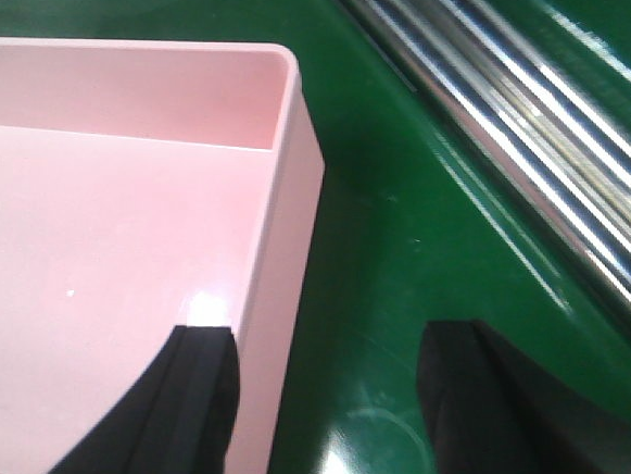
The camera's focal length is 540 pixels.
The camera sees the surface at (x=60, y=167) at a depth of three hundred seventy-nine millimetres.
The camera sees the surface at (x=354, y=281) at a depth of three hundred seventeen millimetres.
The camera sees the surface at (x=589, y=239) at a depth of two hundred ninety-four millimetres.
The camera sees the surface at (x=278, y=436) at a depth of three hundred three millimetres.
The camera sees the surface at (x=329, y=286) at a depth of three hundred twenty millimetres.
The camera sees the surface at (x=365, y=446) at a depth of two hundred ninety millimetres.
The distance from the camera to the surface at (x=501, y=473) is seventy-three millimetres.
Measured point to point, the surface at (x=278, y=436) and the surface at (x=501, y=473) are two hundred forty-eight millimetres apart.
